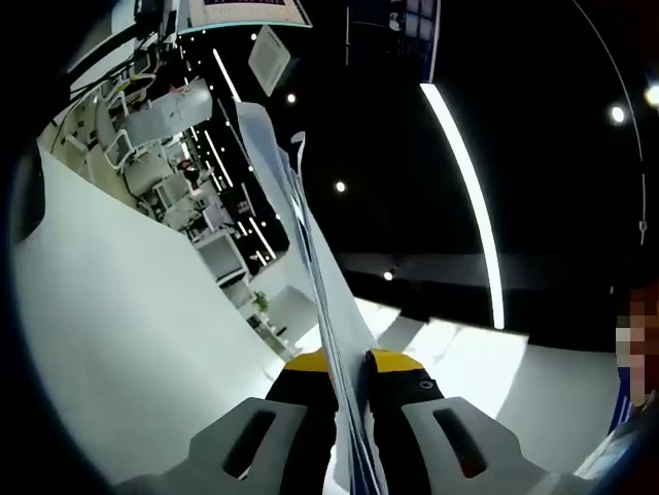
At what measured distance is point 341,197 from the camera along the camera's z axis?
11.873 feet

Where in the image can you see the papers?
(309, 248)

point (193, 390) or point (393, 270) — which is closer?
point (193, 390)

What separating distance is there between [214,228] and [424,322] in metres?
3.58

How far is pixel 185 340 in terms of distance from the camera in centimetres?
18.5

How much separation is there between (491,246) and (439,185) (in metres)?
0.96

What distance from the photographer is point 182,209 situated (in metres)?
2.83

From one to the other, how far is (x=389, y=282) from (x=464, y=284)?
159.0 cm

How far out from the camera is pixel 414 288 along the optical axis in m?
3.65

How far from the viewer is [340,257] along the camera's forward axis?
4727mm

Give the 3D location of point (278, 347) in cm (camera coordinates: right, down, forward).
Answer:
(-123.9, 172.8, 337.5)

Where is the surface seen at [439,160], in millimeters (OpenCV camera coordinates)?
(988, -963, 2105)

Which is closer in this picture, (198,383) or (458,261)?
(198,383)

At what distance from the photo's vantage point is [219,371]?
0.21 metres

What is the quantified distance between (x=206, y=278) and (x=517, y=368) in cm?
313.6

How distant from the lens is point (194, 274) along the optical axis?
19.06 inches

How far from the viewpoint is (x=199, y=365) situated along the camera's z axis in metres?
0.17

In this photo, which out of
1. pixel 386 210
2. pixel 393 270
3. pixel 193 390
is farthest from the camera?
pixel 393 270
